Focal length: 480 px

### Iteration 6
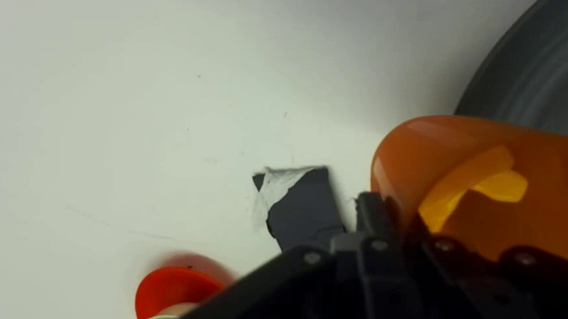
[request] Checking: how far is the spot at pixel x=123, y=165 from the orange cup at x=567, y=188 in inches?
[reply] Best guess: 11.1 in.
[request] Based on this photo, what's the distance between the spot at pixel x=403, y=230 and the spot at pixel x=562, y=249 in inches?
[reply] The distance is about 2.9 in.
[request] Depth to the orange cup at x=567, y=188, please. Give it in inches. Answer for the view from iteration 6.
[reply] About 6.7 in from the camera.
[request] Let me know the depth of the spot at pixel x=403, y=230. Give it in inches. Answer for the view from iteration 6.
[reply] The depth is 5.6 in.

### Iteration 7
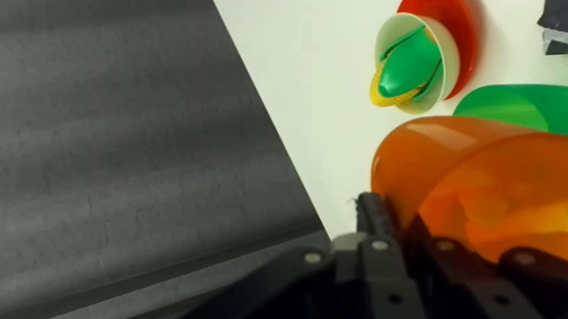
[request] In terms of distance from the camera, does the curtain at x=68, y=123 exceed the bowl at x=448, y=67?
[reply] Yep
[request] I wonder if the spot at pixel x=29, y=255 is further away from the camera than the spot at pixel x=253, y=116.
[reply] Nope
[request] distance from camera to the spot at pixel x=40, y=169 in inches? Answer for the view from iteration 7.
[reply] Estimated at 44.4 in.
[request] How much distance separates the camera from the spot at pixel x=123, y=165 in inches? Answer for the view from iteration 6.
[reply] Depth: 13.8 in.
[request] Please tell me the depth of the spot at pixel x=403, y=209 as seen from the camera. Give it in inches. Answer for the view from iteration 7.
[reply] 6.0 in, roughly.
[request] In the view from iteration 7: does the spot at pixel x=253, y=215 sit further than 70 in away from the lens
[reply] Nope
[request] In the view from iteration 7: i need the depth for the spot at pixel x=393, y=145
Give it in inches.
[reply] Around 7.5 in.
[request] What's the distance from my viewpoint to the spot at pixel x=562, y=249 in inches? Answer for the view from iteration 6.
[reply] It's about 6.8 in away.
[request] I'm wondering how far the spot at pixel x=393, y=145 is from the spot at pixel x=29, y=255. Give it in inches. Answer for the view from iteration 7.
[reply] They're about 40.8 in apart.
